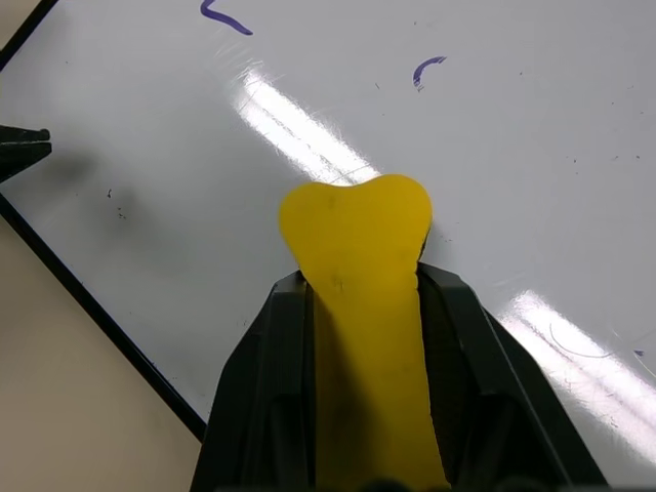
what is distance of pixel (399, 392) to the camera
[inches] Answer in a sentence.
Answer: Along the camera's viewing axis, pixel (399, 392) is 3.3 in out.
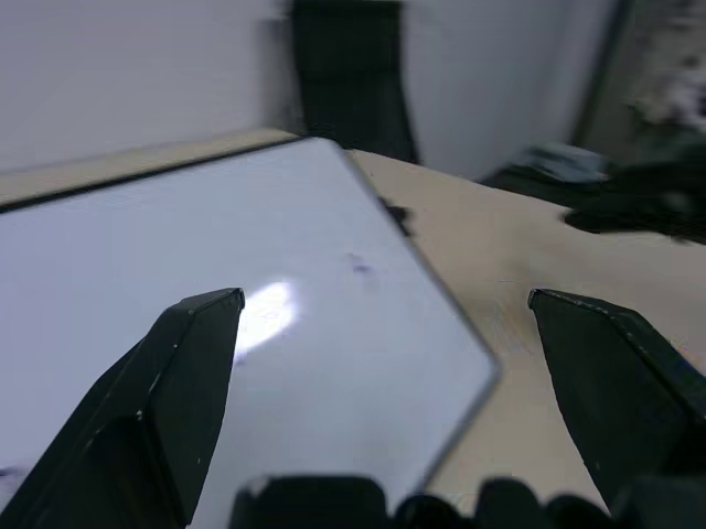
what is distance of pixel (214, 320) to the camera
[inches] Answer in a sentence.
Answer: Along the camera's viewing axis, pixel (214, 320) is 3.4 in out.
